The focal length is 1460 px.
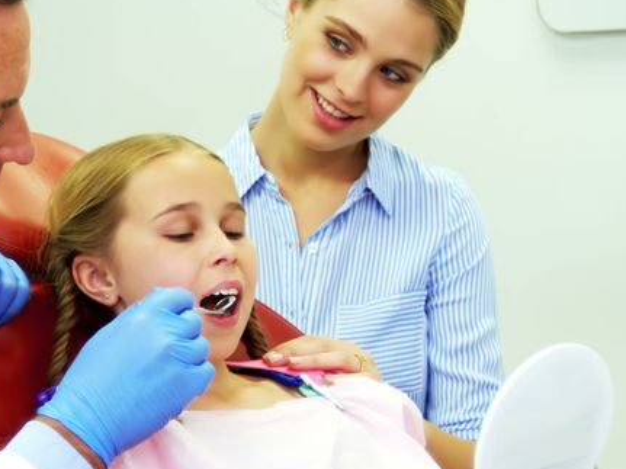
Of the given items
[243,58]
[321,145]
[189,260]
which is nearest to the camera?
[189,260]

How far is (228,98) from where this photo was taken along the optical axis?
3.05m

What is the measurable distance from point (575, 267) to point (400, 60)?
2.61 feet

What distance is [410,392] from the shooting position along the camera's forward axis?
2.02 meters

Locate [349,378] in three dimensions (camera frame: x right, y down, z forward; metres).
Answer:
(0.04, 0.17, 1.72)

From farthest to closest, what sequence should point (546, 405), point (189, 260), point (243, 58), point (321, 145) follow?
point (243, 58), point (321, 145), point (189, 260), point (546, 405)

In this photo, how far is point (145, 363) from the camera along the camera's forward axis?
130cm

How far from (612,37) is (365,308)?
77cm

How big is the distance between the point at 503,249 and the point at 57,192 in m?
1.21

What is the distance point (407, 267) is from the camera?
201cm

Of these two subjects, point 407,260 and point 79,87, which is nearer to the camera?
point 407,260

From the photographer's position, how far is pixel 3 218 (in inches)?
64.2

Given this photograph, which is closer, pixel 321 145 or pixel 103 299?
pixel 103 299

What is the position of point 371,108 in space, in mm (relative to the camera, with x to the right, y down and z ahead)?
(75, -165, 1924)

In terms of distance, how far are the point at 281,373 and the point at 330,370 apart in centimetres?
8

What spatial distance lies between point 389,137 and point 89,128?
0.86 metres

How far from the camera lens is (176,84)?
3151 mm

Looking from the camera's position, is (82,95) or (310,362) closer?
(310,362)

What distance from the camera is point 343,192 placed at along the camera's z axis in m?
2.07

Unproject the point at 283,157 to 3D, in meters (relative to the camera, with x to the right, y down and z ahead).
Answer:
(-0.04, -0.11, 2.09)

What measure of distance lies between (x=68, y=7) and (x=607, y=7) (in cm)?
138

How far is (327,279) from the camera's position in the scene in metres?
2.02

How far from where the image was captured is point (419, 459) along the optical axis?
1645mm
